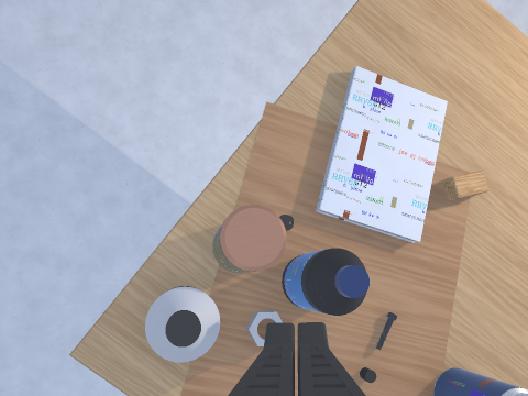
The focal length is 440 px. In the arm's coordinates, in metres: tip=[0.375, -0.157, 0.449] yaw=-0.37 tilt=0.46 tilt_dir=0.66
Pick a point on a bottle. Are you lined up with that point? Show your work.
Bottle: pixel (183, 323)
Where the gripper would land: (215, 300)
Gap right in the picture ≈ -0.038 m
Gap up in the picture ≈ -0.014 m
Picture right, in the arm's axes = (cos(yaw), sin(yaw)) = (cos(-0.37), sin(-0.37)) = (0.932, -0.362)
Picture up, in the arm's axes = (-sin(yaw), cos(yaw)) = (0.362, 0.932)
Move = gap right × picture right + gap up × picture up = -0.038 × (0.932, -0.362) + (-0.014) × (0.362, 0.932) = (-0.040, 0.001) m
New position = tip + move = (0.375, -0.157) + (-0.040, 0.001) = (0.335, -0.156) m
Distance to move = √((-0.040)² + 0.001²) = 0.040 m
Lined up (within 0.02 m)? 0.040 ≥ 0.02, so no
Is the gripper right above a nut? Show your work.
Nut: pixel (255, 322)
Where the gripper would land: (215, 300)
Gap right in the picture ≈ 0.046 m
Gap up in the picture ≈ -0.026 m
Picture right, in the arm's axes = (cos(yaw), sin(yaw)) = (cos(-0.37), sin(-0.37)) = (0.932, -0.362)
Picture up, in the arm's axes = (-sin(yaw), cos(yaw)) = (0.362, 0.932)
Move = gap right × picture right + gap up × picture up = 0.046 × (0.932, -0.362) + (-0.026) × (0.362, 0.932) = (0.033, -0.041) m
New position = tip + move = (0.375, -0.157) + (0.033, -0.041) = (0.408, -0.198) m
Distance to move = √(0.033² + (-0.041)²) = 0.053 m
Lined up (within 0.02 m)? 0.053 ≥ 0.02, so no
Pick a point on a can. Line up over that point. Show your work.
Can: pixel (250, 240)
Where the gripper would land: (215, 300)
Gap right in the picture ≈ 0.024 m
Gap up in the picture ≈ 0.061 m
Picture right, in the arm's axes = (cos(yaw), sin(yaw)) = (cos(-0.37), sin(-0.37)) = (0.932, -0.362)
Picture up, in the arm's axes = (-sin(yaw), cos(yaw)) = (0.362, 0.932)
Move = gap right × picture right + gap up × picture up = 0.024 × (0.932, -0.362) + 0.061 × (0.362, 0.932) = (0.044, 0.048) m
New position = tip + move = (0.375, -0.157) + (0.044, 0.048) = (0.419, -0.109) m
Distance to move = √(0.044² + 0.048²) = 0.065 m
Lined up before the move (within 0.02 m)? 0.065 ≥ 0.02, so no
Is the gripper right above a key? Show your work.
Key: pixel (287, 220)
Where the gripper would land: (215, 300)
Gap right in the picture ≈ 0.089 m
Gap up in the picture ≈ 0.098 m
Picture right, in the arm's axes = (cos(yaw), sin(yaw)) = (cos(-0.37), sin(-0.37)) = (0.932, -0.362)
Picture up, in the arm's axes = (-sin(yaw), cos(yaw)) = (0.362, 0.932)
Move = gap right × picture right + gap up × picture up = 0.089 × (0.932, -0.362) + 0.098 × (0.362, 0.932) = (0.118, 0.059) m
New position = tip + move = (0.375, -0.157) + (0.118, 0.059) = (0.493, -0.098) m
Distance to move = √(0.118² + 0.059²) = 0.132 m
Lined up (within 0.02 m)? 0.132 ≥ 0.02, so no
